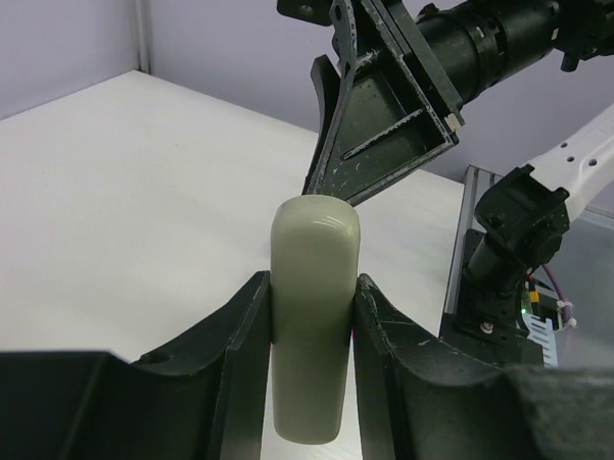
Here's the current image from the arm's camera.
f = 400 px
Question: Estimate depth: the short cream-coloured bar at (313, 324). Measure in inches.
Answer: Approximately 5.1 inches.

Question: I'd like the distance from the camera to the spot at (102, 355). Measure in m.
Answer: Approximately 0.038 metres.

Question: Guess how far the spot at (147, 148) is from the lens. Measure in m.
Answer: Approximately 0.625 metres.

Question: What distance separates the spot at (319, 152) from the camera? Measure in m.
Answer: Approximately 0.261 metres.

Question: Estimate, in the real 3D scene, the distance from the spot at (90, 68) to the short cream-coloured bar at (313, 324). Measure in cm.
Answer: Approximately 83.8 centimetres.

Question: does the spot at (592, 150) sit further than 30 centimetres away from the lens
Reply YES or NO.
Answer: YES.

